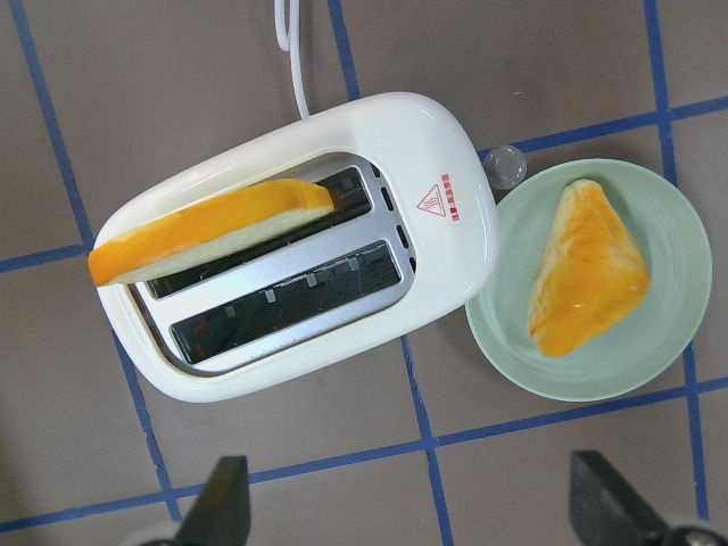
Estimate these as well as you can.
How far away from the viewer does the point at (290, 68) sit? In inches, please. Round it. Digits only.
16
Which is at a greater distance from the camera, the red warning triangle or the point at (127, 386)?
point at (127, 386)
Using depth, how far is the point at (134, 451) from the point at (330, 454)? In inches, please. Round it. Digits only.
7
Find the toaster. Give the pixel, then the depth in inches.
(300, 263), 11 in
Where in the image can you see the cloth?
Not in view.
